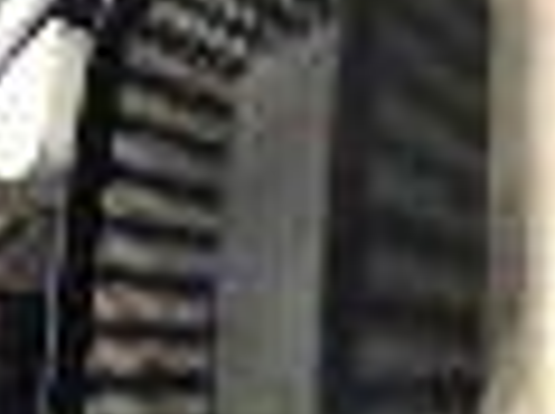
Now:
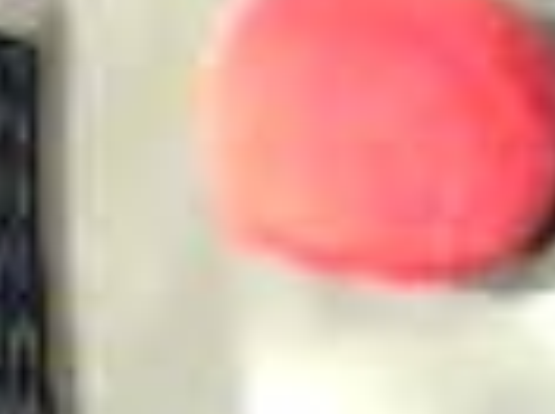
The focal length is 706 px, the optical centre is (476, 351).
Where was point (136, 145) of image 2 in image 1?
out of view
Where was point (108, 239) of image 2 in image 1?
out of view
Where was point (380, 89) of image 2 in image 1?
out of view
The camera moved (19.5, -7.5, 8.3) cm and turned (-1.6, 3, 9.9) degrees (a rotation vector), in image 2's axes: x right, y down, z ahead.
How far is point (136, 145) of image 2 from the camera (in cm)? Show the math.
In image 1: out of view, so can't triangulate
Depth by eye: about 28.0 cm
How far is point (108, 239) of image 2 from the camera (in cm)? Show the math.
In image 1: out of view, so can't triangulate
Depth by eye: about 29.4 cm
